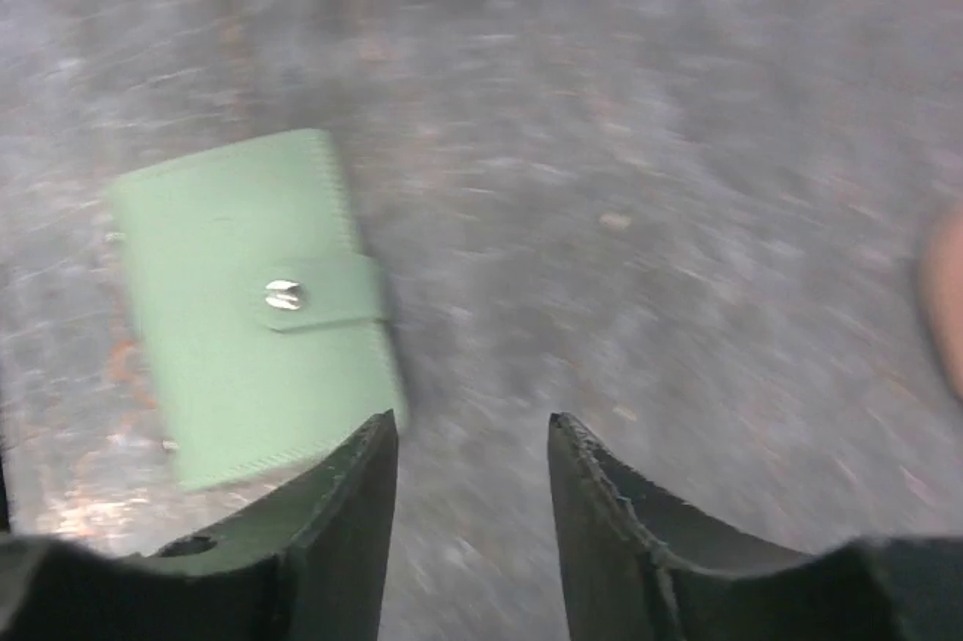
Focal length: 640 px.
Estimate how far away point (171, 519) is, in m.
0.219
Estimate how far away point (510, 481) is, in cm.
23.4
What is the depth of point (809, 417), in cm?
24.8
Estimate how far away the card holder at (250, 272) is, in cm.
21.2
